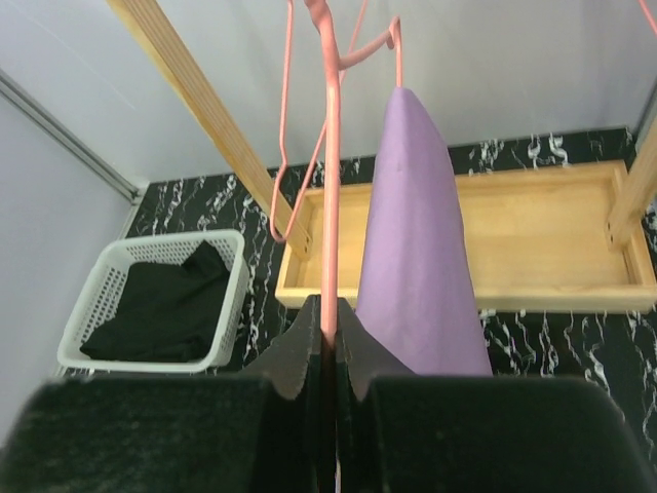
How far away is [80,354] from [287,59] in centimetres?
66.3

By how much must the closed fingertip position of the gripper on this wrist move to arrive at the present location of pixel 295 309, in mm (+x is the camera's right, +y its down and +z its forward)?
(-68, 89, 597)

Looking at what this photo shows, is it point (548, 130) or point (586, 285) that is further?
point (548, 130)

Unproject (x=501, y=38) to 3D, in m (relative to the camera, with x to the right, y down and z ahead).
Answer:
(0.263, -0.331, 0.620)

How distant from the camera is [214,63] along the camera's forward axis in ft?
2.37

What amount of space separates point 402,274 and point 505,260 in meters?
0.52

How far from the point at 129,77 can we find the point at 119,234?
419mm

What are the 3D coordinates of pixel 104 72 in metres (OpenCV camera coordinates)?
(-0.444, -0.347, 0.773)

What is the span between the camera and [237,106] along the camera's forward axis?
0.81m

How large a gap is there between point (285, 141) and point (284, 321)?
396 mm

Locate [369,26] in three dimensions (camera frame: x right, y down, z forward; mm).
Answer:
(58, -354, 630)

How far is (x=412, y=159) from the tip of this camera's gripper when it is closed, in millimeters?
132

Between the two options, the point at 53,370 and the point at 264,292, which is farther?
the point at 53,370

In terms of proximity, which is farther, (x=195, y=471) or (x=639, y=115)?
(x=639, y=115)

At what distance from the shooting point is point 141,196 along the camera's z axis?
3.542 feet

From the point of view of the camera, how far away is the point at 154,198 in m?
1.05

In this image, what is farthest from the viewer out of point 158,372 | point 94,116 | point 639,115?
point 94,116

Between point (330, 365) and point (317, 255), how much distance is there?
0.70 metres

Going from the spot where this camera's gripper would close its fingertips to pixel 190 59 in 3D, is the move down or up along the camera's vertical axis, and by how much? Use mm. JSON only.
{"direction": "up", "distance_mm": 242}

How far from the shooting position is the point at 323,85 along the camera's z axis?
2.429 ft

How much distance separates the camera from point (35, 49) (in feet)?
2.45

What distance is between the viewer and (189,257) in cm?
79.7

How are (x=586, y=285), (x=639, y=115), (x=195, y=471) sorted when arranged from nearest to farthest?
(x=195, y=471)
(x=586, y=285)
(x=639, y=115)

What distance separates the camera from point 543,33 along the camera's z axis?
1.982ft

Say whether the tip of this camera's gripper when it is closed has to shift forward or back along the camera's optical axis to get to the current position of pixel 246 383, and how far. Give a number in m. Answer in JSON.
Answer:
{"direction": "back", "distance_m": 0.116}

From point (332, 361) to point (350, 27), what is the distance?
66.6cm

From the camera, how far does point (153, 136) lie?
0.92 meters
